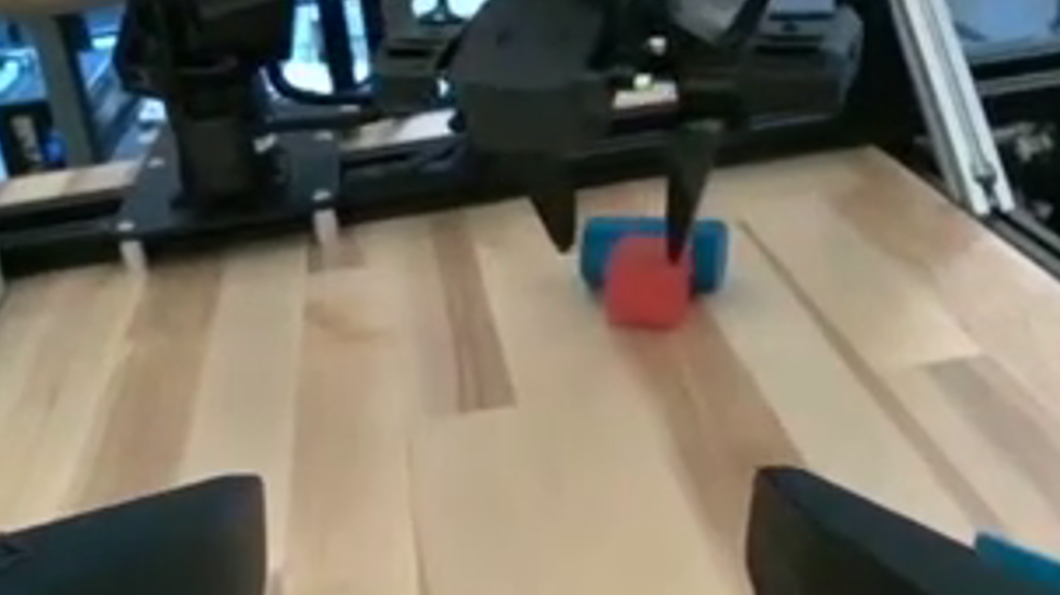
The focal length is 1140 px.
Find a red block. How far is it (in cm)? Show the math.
Position in the image: (648, 281)
Opposite edges: (647, 236), (647, 327)
Size in pixels = 327 − 236 = 91 px
Real size ≈ 3.8 cm
Depth = focal length × real size / size in pixels = 1140 × 3.8 / 91 = 47.6 cm
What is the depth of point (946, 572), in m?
0.080
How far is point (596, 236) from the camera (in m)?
0.510
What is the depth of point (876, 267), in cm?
50.0
